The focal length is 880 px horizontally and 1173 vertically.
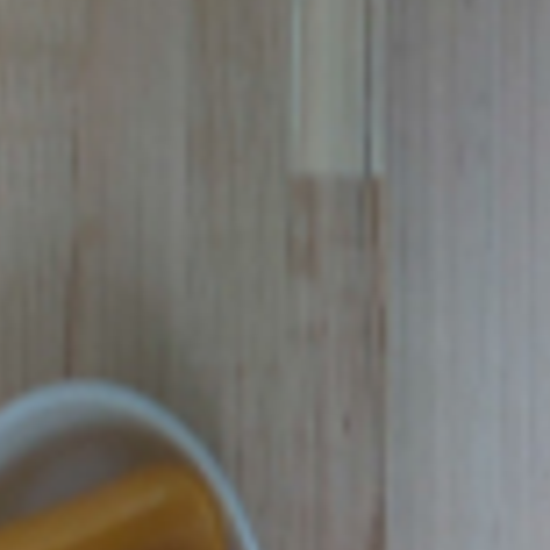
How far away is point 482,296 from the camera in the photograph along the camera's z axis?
0.288 meters

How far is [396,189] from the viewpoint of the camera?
0.292 m

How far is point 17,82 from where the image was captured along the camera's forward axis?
0.299 meters

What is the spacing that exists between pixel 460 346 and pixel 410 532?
47mm

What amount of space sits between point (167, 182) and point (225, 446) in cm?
6.9

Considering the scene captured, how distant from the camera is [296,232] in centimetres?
29.1

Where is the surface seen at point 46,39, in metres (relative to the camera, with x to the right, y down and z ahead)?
(-0.078, -0.060, 0.300)

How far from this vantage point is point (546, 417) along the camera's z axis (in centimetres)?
28.3

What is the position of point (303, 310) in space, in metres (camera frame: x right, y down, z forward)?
(0.009, 0.009, 0.289)

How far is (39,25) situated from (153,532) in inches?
5.30

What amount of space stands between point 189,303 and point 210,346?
13 millimetres

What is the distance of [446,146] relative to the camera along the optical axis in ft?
0.959

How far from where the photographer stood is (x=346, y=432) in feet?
0.936

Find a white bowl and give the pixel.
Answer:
[96,446]

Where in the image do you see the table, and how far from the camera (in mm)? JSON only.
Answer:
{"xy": [510, 367], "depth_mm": 285}

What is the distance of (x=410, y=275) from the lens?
11.38 inches
